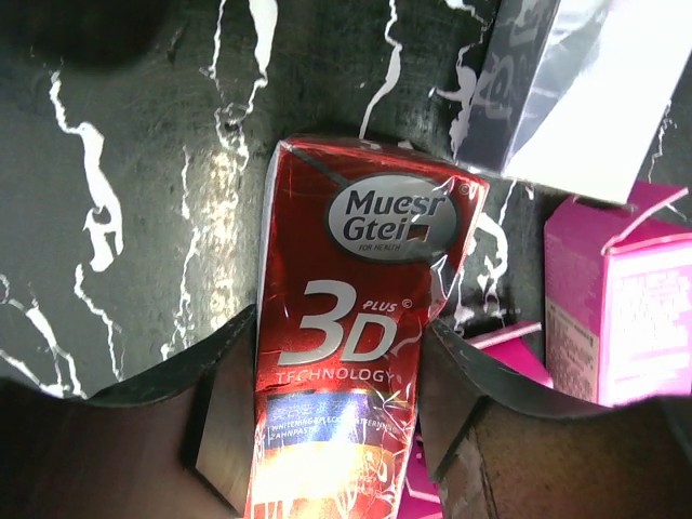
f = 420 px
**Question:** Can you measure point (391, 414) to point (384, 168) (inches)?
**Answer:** 3.0 inches

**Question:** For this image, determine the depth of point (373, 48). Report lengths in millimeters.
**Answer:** 137 millimeters

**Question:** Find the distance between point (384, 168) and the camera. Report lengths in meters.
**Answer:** 0.110 meters

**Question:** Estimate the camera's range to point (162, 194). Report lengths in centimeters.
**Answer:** 14.9 centimeters

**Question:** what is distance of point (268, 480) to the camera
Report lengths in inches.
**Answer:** 5.3 inches

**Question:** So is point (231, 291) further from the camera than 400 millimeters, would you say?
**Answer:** No

